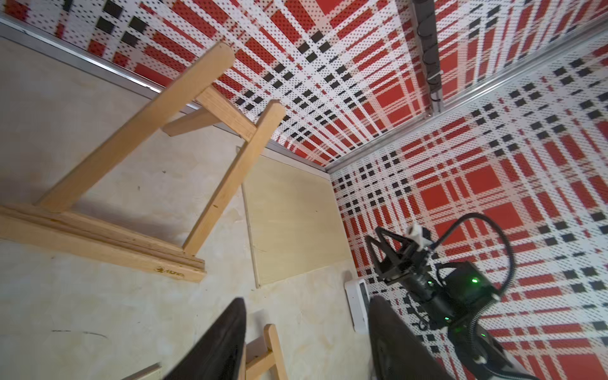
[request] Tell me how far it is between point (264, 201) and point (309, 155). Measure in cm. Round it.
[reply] Around 37 cm, point to point.
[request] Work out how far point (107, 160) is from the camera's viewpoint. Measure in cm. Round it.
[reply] 20 cm or so.
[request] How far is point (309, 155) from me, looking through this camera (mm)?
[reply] Its depth is about 841 mm.
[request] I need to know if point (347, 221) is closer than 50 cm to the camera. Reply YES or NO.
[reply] NO
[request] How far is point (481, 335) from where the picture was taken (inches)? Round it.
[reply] I'd say 15 in.
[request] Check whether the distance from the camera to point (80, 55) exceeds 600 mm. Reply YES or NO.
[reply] NO
